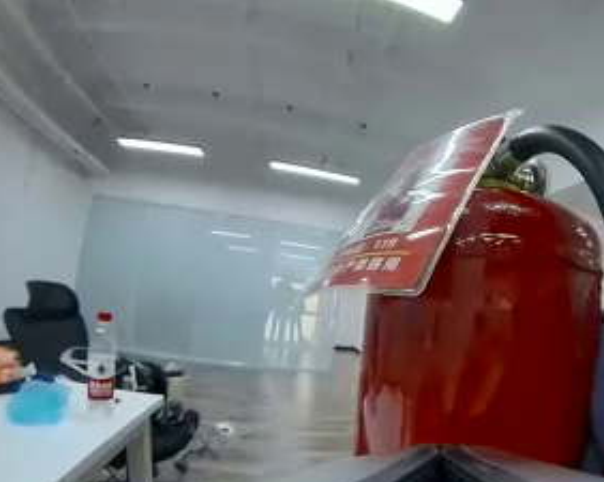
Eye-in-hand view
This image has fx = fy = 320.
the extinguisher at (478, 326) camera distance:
0.4 feet.
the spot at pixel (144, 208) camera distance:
18.8 feet.
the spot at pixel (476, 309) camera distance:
0.4 feet.
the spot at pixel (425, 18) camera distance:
8.9 feet.
